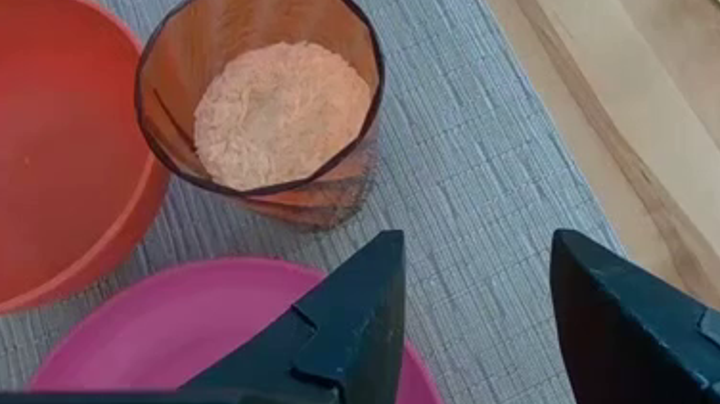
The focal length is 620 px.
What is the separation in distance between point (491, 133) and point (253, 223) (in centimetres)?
13.3

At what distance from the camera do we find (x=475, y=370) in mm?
295

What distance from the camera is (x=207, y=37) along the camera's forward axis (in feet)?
0.821

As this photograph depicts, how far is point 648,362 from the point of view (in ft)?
0.224

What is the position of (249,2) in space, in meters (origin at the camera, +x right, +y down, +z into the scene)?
(-0.043, -0.079, 0.247)

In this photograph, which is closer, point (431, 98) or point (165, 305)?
point (165, 305)

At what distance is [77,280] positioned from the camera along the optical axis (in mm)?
258

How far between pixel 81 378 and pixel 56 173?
0.102 metres

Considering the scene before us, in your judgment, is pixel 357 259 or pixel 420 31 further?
pixel 420 31

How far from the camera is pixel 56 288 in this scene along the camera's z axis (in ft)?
0.831

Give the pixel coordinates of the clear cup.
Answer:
(263, 100)

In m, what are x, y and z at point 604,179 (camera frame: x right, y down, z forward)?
(0.130, -0.012, 0.314)

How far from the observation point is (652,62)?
1.081ft

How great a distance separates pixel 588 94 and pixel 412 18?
110mm

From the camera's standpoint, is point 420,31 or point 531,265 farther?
point 420,31

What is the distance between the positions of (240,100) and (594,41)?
205mm

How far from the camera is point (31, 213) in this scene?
323 millimetres

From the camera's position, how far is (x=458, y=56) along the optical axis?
0.341 metres
